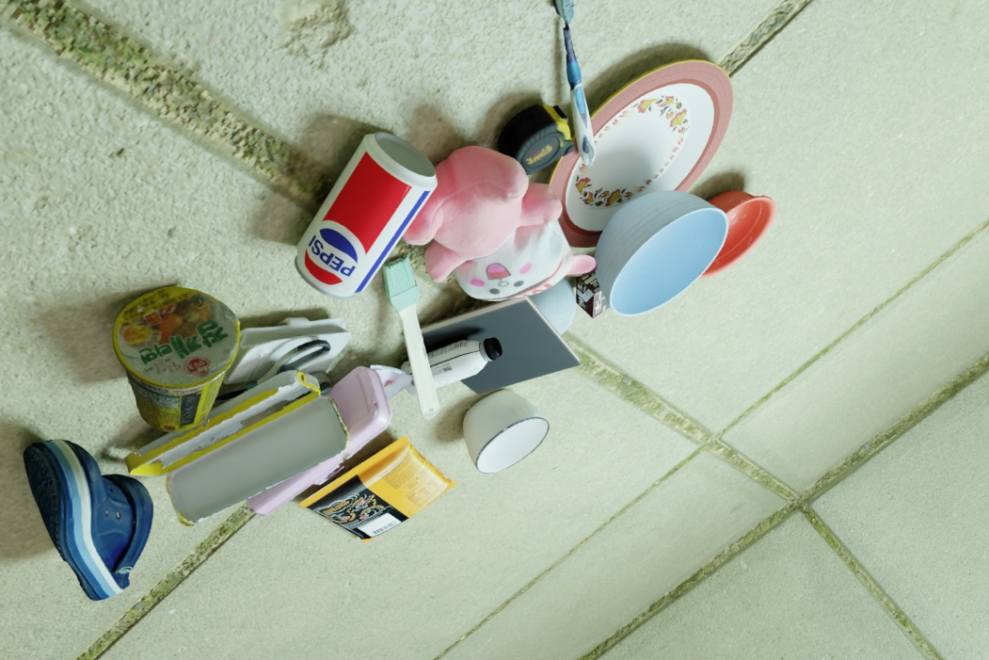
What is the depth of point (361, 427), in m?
0.884
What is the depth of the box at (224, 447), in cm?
84.6
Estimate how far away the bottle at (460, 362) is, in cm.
95.7
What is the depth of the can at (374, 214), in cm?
72.2
